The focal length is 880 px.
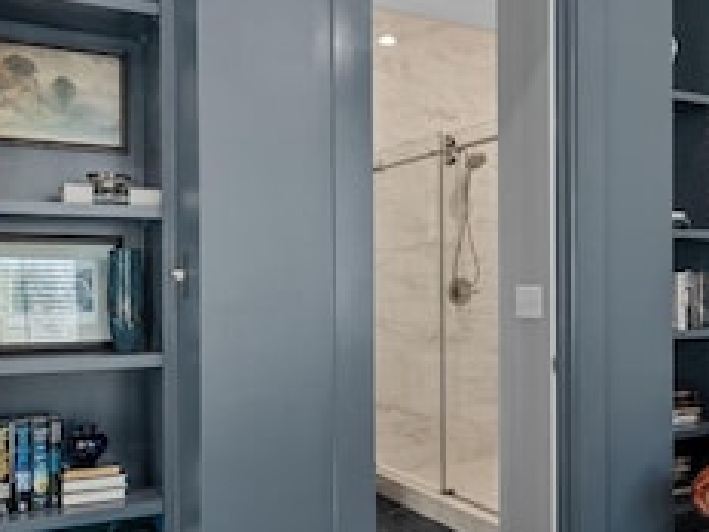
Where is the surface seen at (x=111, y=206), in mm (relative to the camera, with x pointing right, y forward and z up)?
(-642, 2568, 161)

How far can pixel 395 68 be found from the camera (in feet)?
17.5

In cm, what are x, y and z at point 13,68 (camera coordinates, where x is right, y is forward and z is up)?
(-94, 272, 56)

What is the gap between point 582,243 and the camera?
287cm

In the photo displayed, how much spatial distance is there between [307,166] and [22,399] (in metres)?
1.07

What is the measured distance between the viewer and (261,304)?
240 centimetres

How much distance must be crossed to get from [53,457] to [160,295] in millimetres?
524

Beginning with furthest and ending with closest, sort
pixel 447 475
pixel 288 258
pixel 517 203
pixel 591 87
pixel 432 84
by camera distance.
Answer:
pixel 432 84 > pixel 447 475 > pixel 517 203 > pixel 591 87 > pixel 288 258

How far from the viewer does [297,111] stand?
8.02 ft

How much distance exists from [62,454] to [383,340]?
2813 millimetres

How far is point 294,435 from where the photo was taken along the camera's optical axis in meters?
2.43

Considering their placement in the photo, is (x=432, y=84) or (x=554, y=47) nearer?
(x=554, y=47)

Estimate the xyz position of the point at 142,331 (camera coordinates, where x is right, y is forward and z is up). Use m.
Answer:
(-0.60, 2.75, -0.20)

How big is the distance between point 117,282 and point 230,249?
506 millimetres

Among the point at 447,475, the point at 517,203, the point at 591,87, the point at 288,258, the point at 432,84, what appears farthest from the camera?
the point at 432,84

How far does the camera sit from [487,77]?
18.0 feet

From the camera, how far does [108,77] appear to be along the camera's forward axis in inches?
111

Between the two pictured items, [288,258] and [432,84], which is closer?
[288,258]

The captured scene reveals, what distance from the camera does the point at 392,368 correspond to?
5.24 meters

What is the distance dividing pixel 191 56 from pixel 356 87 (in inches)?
17.4

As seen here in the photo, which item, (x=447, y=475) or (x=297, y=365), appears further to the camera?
(x=447, y=475)

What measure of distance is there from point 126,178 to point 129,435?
0.77 metres

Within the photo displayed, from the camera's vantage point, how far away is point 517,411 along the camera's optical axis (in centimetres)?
344
